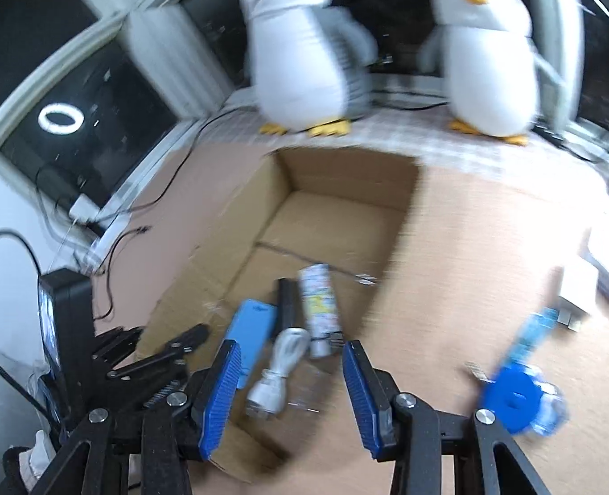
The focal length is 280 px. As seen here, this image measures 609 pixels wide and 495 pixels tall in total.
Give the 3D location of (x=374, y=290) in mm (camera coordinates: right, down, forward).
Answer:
(58, 34, 220)

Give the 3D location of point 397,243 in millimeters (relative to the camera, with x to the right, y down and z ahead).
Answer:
(82, -5, 234)

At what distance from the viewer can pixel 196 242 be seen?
34.5 cm

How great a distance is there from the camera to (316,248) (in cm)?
26.4

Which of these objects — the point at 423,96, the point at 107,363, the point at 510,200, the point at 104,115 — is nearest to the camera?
the point at 107,363

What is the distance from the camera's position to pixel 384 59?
0.371 meters

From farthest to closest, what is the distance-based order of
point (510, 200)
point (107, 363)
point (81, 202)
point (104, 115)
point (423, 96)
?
1. point (104, 115)
2. point (81, 202)
3. point (423, 96)
4. point (510, 200)
5. point (107, 363)

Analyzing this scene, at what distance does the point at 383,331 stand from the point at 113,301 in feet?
1.295

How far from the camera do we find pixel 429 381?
0.170 meters

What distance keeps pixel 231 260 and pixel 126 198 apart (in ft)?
1.326

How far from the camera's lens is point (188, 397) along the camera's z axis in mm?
71

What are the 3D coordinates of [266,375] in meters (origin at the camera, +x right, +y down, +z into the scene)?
(-0.029, 0.097, 0.193)

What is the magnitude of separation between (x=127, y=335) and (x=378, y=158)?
11.09 inches

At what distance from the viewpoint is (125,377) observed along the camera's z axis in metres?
0.156

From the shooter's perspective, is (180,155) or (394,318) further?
(180,155)

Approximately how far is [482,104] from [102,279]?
632 mm

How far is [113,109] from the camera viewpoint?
0.451m

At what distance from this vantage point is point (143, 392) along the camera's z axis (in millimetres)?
141

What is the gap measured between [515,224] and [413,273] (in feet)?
0.400

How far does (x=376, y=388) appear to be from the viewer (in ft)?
0.255

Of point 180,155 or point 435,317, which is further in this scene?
point 180,155

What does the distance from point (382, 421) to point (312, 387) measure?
0.461ft

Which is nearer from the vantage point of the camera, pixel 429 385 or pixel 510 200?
pixel 429 385
